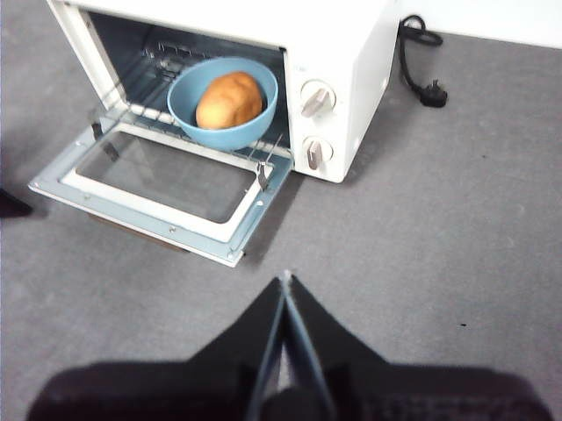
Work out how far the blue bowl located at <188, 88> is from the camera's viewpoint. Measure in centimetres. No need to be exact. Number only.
45

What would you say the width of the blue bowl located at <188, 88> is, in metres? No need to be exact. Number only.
0.12

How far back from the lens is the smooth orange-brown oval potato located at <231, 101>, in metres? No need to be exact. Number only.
0.41

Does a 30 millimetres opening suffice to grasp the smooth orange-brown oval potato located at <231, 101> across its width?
No.

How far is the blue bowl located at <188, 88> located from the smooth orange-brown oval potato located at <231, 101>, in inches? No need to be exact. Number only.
3

